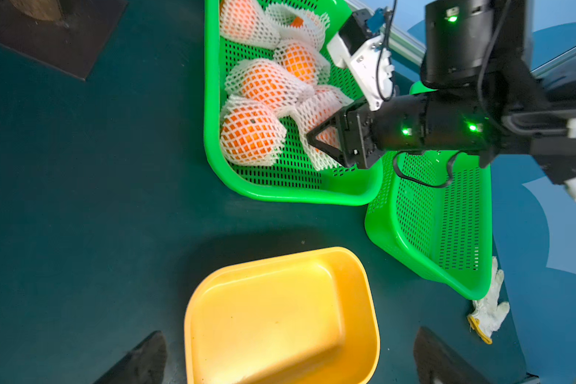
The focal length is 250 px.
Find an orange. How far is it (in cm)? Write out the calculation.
Pixel: (247, 137)
Edge pixels: (242, 165), (260, 102)
Size in pixels = sqrt((260 - 242)^2 + (165 - 102)^2) = 66 px
Physical size: about 8.1 cm
Distance from the camera = focal length * physical size / size in pixels = 250 * 8.1 / 66 = 30.7 cm
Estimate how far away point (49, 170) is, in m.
0.26
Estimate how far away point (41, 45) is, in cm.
28.7
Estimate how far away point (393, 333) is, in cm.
43.0
